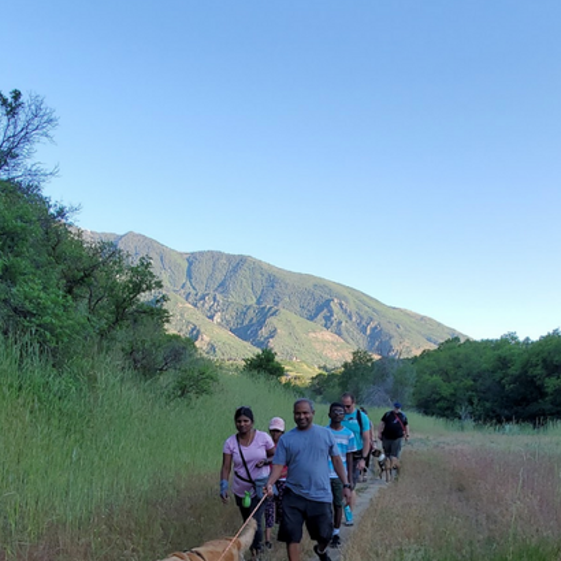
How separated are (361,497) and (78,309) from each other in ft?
22.2

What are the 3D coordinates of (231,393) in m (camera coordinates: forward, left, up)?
(16.87, 1.65, -3.90)

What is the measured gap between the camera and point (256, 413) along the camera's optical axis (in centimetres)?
1639

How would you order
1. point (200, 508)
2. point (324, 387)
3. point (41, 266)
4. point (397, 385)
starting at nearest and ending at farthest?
point (200, 508) < point (41, 266) < point (397, 385) < point (324, 387)

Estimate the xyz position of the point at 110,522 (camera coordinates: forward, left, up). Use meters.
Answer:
(5.58, 1.93, -2.76)

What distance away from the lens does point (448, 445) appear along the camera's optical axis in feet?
67.9

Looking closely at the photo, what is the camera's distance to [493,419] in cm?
4629

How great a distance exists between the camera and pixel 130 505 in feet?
20.0

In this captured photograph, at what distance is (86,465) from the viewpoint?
637cm

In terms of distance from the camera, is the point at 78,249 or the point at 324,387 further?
the point at 324,387

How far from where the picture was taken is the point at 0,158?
1141 cm

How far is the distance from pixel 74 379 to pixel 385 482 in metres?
7.74

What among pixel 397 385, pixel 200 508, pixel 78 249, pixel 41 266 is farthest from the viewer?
pixel 397 385

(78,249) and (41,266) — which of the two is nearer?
(41,266)

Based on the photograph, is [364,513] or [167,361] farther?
[167,361]

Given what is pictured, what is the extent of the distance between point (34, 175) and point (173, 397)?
671 centimetres

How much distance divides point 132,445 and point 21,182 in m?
8.31

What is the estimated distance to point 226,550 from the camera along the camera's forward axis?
4.67 m

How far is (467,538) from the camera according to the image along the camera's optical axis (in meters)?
5.74

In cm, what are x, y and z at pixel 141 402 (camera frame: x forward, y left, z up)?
(941, 263, -235)

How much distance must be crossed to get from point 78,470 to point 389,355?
5242 cm

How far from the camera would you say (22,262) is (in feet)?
24.8

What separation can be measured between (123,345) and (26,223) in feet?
14.9
